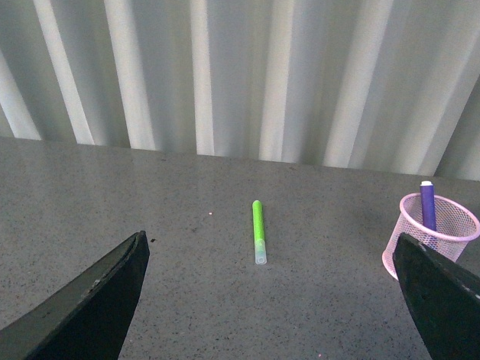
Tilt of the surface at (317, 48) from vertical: 2 degrees
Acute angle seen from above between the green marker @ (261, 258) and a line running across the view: 90 degrees
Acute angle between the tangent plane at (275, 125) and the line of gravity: 6 degrees
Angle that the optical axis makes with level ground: 31 degrees
